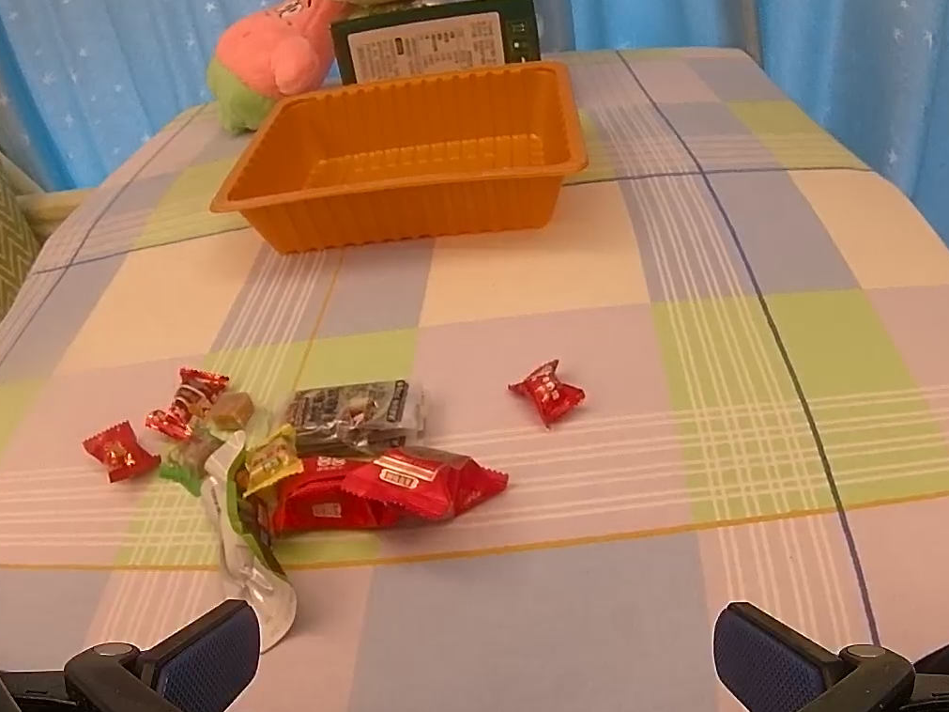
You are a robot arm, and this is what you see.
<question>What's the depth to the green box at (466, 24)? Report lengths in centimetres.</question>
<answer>I'd say 60.9 centimetres.</answer>
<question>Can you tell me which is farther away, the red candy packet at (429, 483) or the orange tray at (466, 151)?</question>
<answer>The orange tray, it's more distant.</answer>
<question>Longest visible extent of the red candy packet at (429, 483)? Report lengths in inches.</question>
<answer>2.5 inches, roughly.</answer>
